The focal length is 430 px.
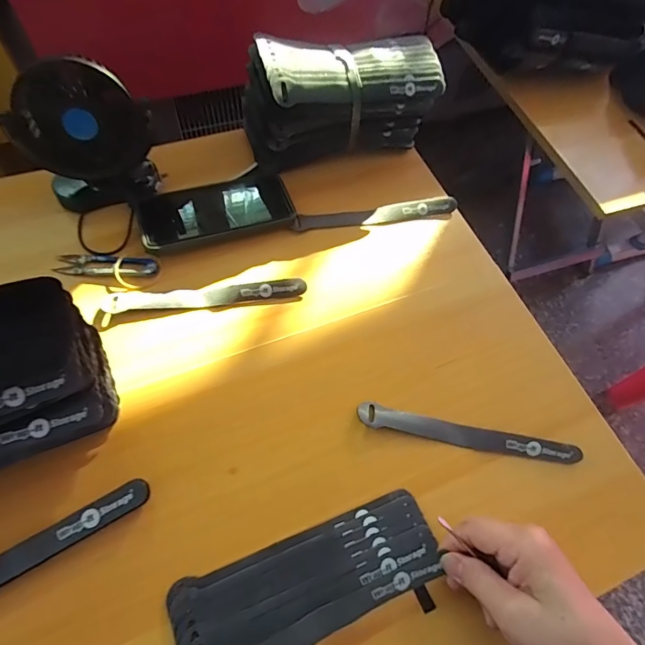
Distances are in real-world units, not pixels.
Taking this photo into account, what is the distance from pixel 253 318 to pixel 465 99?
44.04 inches

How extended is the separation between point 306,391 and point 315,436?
0.041m

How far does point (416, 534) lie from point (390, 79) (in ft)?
1.496

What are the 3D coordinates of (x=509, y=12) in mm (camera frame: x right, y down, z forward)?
(266, -441, 610)

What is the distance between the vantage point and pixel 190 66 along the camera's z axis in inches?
32.08

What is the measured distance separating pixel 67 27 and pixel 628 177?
3.225 feet

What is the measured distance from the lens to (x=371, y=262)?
0.467 m

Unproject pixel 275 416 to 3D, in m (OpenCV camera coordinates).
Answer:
(-0.042, 0.083, 0.379)

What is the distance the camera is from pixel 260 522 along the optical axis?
1.145ft

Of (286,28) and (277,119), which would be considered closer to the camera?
(277,119)

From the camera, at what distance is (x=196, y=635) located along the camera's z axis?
11.89 inches

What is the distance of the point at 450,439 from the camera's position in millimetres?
386

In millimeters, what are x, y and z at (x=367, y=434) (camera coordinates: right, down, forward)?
(40, 99, 380)

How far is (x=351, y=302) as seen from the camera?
443 mm

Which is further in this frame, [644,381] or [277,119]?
[644,381]

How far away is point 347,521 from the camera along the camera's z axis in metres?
0.345

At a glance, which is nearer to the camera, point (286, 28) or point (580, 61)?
point (580, 61)

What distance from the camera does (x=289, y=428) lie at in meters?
0.376

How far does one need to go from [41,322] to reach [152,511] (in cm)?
17.0

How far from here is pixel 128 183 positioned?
462 millimetres

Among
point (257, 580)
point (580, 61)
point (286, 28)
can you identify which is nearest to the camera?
point (257, 580)

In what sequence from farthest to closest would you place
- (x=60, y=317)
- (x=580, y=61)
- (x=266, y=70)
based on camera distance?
(x=580, y=61), (x=266, y=70), (x=60, y=317)

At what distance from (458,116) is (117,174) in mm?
1110
